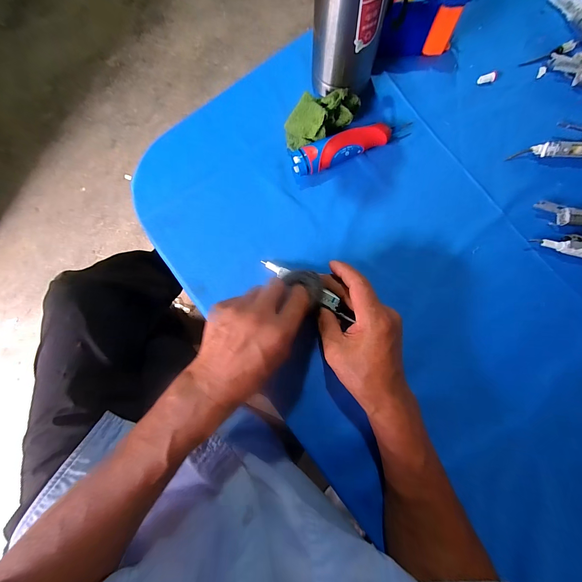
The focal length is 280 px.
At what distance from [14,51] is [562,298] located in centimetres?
192.9

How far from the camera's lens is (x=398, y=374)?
0.267 meters

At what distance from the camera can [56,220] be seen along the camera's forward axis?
105.0 cm

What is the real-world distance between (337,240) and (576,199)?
295mm

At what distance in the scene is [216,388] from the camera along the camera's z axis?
0.250 meters

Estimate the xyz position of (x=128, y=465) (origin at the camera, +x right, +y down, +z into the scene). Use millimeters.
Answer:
(-137, 147, 233)

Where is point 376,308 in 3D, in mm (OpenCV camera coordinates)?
(80, 17, 260)

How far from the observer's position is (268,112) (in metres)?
0.380

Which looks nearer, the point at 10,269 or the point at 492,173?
the point at 492,173

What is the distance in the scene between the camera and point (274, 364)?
25.7cm

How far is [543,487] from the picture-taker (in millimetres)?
299

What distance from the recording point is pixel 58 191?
1060 mm

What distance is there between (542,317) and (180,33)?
1540mm

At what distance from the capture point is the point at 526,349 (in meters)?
0.323

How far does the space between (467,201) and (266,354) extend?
319 mm

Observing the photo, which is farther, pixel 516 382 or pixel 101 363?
pixel 101 363

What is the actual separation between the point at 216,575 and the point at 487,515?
277 millimetres

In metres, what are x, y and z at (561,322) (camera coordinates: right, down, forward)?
(0.318, 0.037, 0.327)

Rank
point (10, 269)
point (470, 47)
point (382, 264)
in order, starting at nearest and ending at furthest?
point (382, 264), point (470, 47), point (10, 269)

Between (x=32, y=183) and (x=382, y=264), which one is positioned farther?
(x=32, y=183)

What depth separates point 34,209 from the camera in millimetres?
1056

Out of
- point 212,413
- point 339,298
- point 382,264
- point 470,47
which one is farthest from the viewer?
point 470,47

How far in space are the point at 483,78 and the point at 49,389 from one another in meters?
0.706
